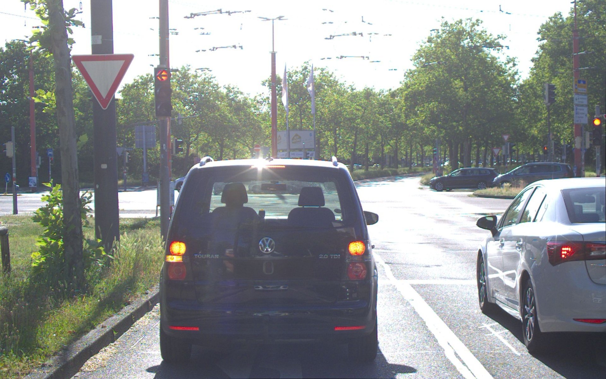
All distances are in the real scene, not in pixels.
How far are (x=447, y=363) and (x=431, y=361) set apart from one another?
241mm

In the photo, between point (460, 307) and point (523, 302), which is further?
point (460, 307)

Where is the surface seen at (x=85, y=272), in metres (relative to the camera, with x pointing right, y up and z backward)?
(-2.44, -0.97, -12.25)

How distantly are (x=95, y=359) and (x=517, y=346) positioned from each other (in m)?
3.65

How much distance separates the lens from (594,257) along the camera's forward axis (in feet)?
27.0

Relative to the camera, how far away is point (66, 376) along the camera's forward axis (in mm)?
7609

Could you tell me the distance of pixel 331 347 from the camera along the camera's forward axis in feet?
27.5

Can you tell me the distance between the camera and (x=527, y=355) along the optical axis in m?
9.12

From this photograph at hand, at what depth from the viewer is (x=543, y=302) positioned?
8818 millimetres

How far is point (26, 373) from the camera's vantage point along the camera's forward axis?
24.5 ft

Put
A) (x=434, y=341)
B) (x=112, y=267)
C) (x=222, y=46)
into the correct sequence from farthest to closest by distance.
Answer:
(x=222, y=46) → (x=112, y=267) → (x=434, y=341)

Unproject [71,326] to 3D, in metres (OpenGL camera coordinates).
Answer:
(-2.01, -1.22, -9.45)

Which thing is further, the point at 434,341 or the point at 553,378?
the point at 434,341

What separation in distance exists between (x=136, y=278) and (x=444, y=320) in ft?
13.4

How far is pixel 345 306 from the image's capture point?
805cm

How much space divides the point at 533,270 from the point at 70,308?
4.42m

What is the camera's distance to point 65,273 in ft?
38.8

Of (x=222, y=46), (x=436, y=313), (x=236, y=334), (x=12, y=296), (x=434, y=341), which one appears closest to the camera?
(x=236, y=334)

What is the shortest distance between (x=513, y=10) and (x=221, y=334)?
28178 mm

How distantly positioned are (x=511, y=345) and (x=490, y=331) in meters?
0.97

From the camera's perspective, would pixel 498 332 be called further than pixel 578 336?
Yes

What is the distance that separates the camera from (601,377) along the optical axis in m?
8.20

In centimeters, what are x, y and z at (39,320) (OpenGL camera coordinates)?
(-222, -113, -917)
